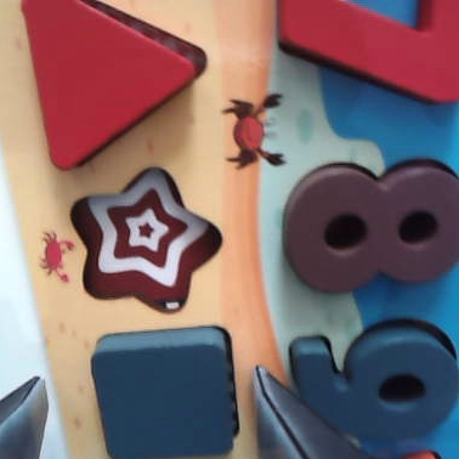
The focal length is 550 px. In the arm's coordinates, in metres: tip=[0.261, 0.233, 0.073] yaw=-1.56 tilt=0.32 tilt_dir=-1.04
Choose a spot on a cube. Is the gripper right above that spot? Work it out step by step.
Cube: at (165, 392)
Spot straight below the gripper: (147, 388)
Offset right in the image ≈ 0.004 m
Offset up in the image ≈ 0.001 m
Image right, in the arm's axes = (cos(yaw), sin(yaw)) = (cos(-1.56), sin(-1.56)) = (0.011, -1.000)
Image up, in the arm's axes = (-sin(yaw), cos(yaw)) = (1.000, 0.011)
Move = offset right × image right + offset up × image up = 0.004 × (0.011, -1.000) + 0.001 × (1.000, 0.011) = (0.001, -0.004) m
New position = tip + move = (0.261, 0.233) + (0.001, -0.004) = (0.262, 0.229) m
Length of the move = √(0.001² + (-0.004)²) = 0.004 m
Lined up (within 0.02 m)? 0.004 < 0.02, so yes
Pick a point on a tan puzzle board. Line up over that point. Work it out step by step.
Tan puzzle board: at (58, 315)
Spot straight below the gripper: (147, 388)
Offset right in the image ≈ -0.021 m
Offset up in the image ≈ 0.016 m
Image right, in the arm's axes = (cos(yaw), sin(yaw)) = (cos(-1.56), sin(-1.56)) = (0.011, -1.000)
Image up, in the arm's axes = (-sin(yaw), cos(yaw)) = (1.000, 0.011)
Move = offset right × image right + offset up × image up = -0.021 × (0.011, -1.000) + 0.016 × (1.000, 0.011) = (0.016, 0.021) m
New position = tip + move = (0.261, 0.233) + (0.016, 0.021) = (0.277, 0.254) m
Length of the move = √(0.016² + 0.021²) = 0.026 m
Already lined up (within 0.02 m)? 0.026 ≥ 0.02, so no
